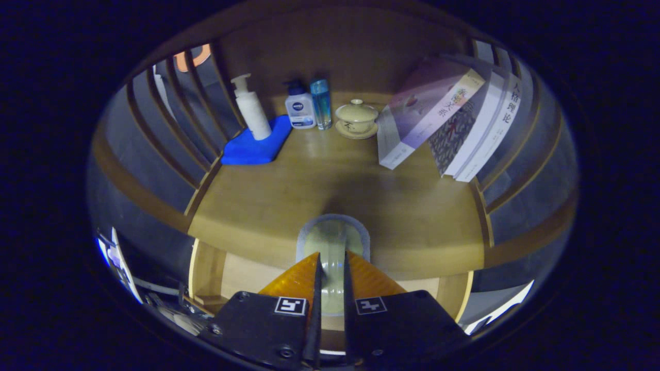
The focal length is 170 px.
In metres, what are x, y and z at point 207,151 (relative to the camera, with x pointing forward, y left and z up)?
(0.271, 0.275, 0.090)

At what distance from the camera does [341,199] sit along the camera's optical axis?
24.6 cm

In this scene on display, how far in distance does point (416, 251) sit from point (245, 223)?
25.7 cm

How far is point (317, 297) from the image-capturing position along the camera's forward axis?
2.80 inches

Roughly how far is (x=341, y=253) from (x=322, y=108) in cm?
30.4

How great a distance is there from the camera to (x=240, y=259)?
295 mm

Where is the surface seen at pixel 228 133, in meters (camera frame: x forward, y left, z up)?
(0.321, 0.257, 0.153)

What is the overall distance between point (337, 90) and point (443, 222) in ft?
1.12

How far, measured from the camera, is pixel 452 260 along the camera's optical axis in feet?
0.56

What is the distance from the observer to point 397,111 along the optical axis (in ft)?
0.81

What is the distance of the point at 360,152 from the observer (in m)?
0.30

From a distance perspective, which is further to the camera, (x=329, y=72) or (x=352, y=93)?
(x=352, y=93)

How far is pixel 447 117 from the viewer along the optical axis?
154 millimetres

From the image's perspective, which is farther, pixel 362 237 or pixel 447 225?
pixel 447 225

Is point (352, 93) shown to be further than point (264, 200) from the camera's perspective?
Yes

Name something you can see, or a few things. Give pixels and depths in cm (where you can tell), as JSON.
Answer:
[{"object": "lidded tea bowl", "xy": [357, 118], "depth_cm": 27.2}, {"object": "wooden countertop", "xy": [268, 206], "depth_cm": 24.6}, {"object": "blue cloth", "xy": [255, 144], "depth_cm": 31.3}, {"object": "dark cap", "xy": [296, 89], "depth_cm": 26.4}, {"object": "clear blue bottle", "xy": [320, 103]}, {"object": "white pump bottle", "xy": [251, 108], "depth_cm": 26.4}]

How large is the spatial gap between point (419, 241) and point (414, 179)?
12.0 cm

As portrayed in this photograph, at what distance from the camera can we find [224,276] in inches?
10.44
